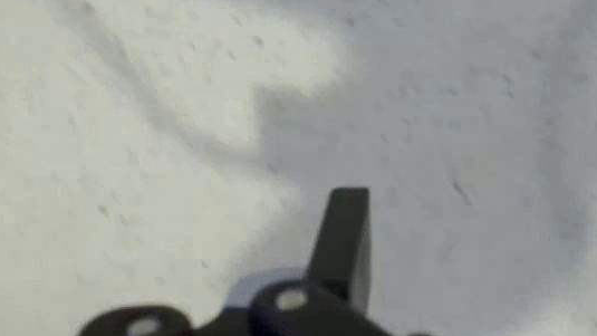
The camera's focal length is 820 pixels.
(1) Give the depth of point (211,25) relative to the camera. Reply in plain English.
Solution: The distance from the camera to point (211,25) comes out to 12 inches.
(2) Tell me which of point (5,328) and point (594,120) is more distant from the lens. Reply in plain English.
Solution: Of the pair point (5,328) and point (594,120), the one farther out is point (5,328).
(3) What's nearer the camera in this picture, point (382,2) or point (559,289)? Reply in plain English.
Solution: Looking at point (382,2) and point (559,289), what sits nearer the lens is point (382,2).
